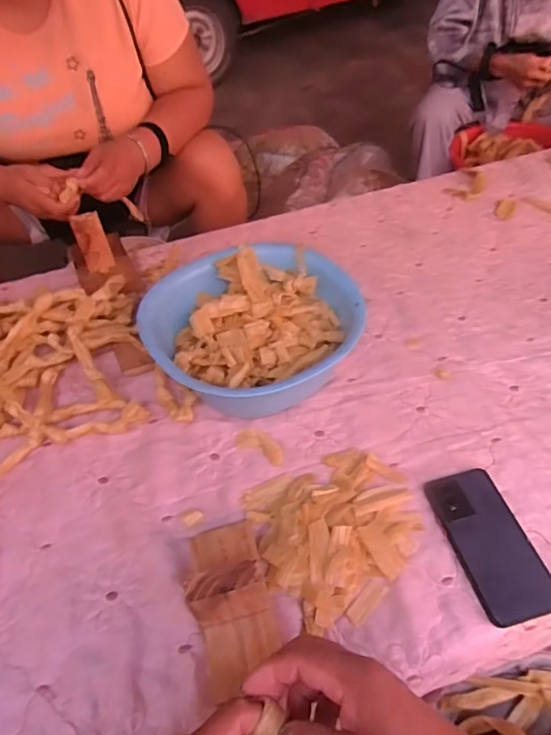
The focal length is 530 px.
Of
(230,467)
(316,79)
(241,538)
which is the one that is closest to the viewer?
(241,538)

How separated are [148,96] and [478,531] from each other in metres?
0.89

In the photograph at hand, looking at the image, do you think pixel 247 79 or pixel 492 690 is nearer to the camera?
pixel 492 690

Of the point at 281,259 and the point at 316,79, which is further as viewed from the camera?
the point at 316,79

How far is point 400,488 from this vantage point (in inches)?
23.26

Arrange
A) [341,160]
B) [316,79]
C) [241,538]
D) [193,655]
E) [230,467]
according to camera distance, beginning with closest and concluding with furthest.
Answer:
[193,655], [241,538], [230,467], [341,160], [316,79]

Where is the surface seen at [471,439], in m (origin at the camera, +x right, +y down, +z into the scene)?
(0.243, 0.089, 0.640)

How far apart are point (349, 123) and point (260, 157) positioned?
2.902 ft

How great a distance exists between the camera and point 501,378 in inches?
27.70

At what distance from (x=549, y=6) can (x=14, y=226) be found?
130.2 centimetres

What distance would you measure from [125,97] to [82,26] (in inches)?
4.38

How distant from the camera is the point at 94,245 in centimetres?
82.3

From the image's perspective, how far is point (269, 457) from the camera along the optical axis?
63.8 centimetres

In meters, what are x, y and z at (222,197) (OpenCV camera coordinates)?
(-0.102, -0.333, 1.054)

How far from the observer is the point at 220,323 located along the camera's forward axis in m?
0.69

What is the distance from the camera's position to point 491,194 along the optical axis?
3.293 feet

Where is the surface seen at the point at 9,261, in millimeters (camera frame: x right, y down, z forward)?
(-575, -228, 1173)

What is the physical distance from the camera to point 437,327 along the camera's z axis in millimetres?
769

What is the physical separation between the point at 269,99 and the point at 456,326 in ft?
6.50

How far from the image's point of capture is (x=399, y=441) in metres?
0.64

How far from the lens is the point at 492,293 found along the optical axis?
81.2cm

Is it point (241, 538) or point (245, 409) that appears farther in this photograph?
point (245, 409)

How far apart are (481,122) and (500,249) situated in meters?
0.67
